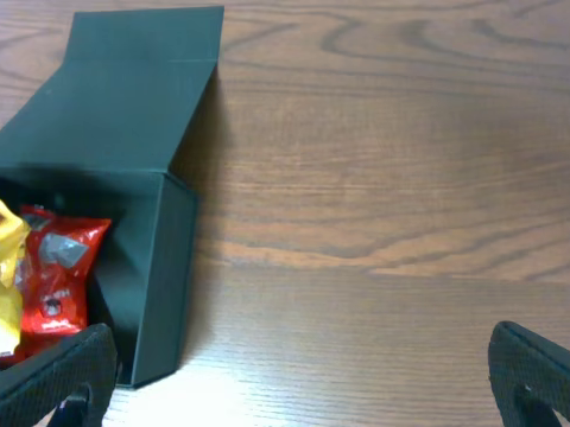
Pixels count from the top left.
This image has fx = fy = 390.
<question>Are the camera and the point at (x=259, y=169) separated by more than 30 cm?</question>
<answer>Yes.</answer>
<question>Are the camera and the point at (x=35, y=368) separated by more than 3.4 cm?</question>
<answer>Yes.</answer>
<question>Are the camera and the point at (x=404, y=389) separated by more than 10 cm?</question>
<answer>Yes.</answer>
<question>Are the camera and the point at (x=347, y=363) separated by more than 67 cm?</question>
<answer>No.</answer>
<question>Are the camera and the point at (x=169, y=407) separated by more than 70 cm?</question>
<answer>No.</answer>
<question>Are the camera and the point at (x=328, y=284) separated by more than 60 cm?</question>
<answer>No.</answer>
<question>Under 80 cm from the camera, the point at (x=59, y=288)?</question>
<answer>Yes.</answer>
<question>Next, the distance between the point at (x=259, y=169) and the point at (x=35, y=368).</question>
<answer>34.9 cm.</answer>
